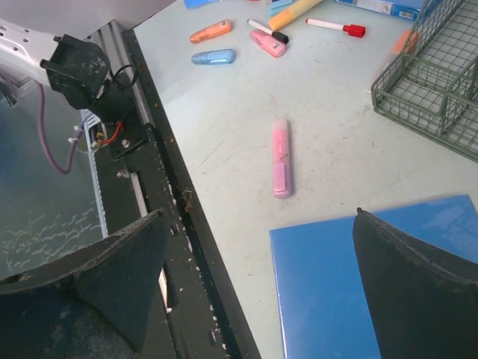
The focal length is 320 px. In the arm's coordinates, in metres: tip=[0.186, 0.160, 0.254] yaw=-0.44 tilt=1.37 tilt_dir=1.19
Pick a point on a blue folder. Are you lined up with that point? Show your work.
Blue folder: at (325, 315)
Going straight down, the gripper lands at: (329, 288)
Gap right in the picture ≈ -0.006 m
Gap up in the picture ≈ -0.027 m
Picture right, in the arm's axes = (cos(yaw), sin(yaw)) = (cos(-0.44), sin(-0.44)) = (0.905, -0.426)
Picture up, in the arm's axes = (-sin(yaw), cos(yaw)) = (0.426, 0.905)
Move = gap right · picture right + gap up · picture up = -0.006 · (0.905, -0.426) + (-0.027) · (0.426, 0.905) = (-0.017, -0.022) m
New position = tip + move = (0.186, 0.160) + (-0.017, -0.022) = (0.169, 0.138) m
Distance to move = √((-0.017)² + (-0.022)²) = 0.028 m
Lined up (within 0.02 m)? 0.028 ≥ 0.02, so no
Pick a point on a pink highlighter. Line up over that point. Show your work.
Pink highlighter: at (281, 171)
Going straight down, the gripper lands at: (329, 288)
Gap right in the picture ≈ -0.047 m
Gap up in the picture ≈ 0.149 m
Picture right, in the arm's axes = (cos(yaw), sin(yaw)) = (cos(-0.44), sin(-0.44)) = (0.905, -0.426)
Picture up, in the arm's axes = (-sin(yaw), cos(yaw)) = (0.426, 0.905)
Move = gap right · picture right + gap up · picture up = -0.047 · (0.905, -0.426) + 0.149 · (0.426, 0.905) = (0.021, 0.155) m
New position = tip + move = (0.186, 0.160) + (0.021, 0.155) = (0.207, 0.315) m
Distance to move = √(0.021² + 0.155²) = 0.156 m
Lined up before the move (within 0.02 m)? 0.156 ≥ 0.02, so no
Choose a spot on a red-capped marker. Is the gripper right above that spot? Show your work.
Red-capped marker: at (356, 30)
Going straight down, the gripper lands at: (329, 288)
Gap right in the picture ≈ 0.080 m
Gap up in the picture ≈ 0.374 m
Picture right, in the arm's axes = (cos(yaw), sin(yaw)) = (cos(-0.44), sin(-0.44)) = (0.905, -0.426)
Picture up, in the arm's axes = (-sin(yaw), cos(yaw)) = (0.426, 0.905)
Move = gap right · picture right + gap up · picture up = 0.080 · (0.905, -0.426) + 0.374 · (0.426, 0.905) = (0.232, 0.304) m
New position = tip + move = (0.186, 0.160) + (0.232, 0.304) = (0.418, 0.464) m
Distance to move = √(0.232² + 0.304²) = 0.382 m
Lined up (within 0.02 m)? 0.382 ≥ 0.02, so no
